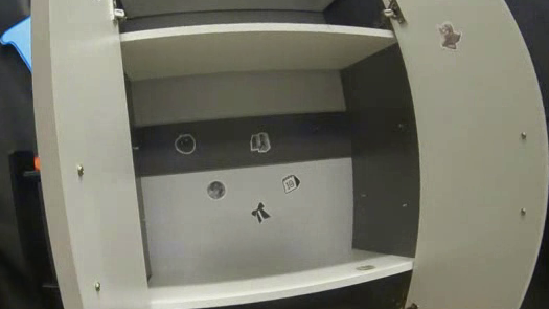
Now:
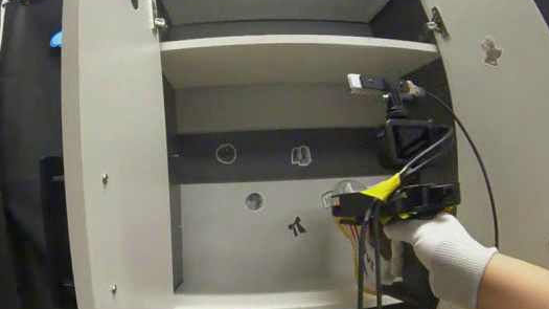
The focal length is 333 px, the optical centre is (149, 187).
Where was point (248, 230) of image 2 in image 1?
[212, 219]
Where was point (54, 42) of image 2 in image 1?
[6, 39]
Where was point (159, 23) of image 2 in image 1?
[119, 14]
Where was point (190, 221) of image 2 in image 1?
[155, 213]
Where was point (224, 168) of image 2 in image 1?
[184, 158]
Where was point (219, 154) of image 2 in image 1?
[178, 145]
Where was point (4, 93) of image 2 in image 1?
out of view
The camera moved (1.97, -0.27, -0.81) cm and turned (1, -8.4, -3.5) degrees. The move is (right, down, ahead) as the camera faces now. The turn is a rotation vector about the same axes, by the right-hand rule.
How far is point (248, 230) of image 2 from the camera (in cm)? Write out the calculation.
Same point in image 1: (212, 219)
Lens distortion: too large to triangulate
Depth ≈ 64.3 cm
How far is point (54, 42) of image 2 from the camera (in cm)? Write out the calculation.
Same point in image 1: (6, 39)
Lens distortion: too large to triangulate
Depth ≈ 94.9 cm
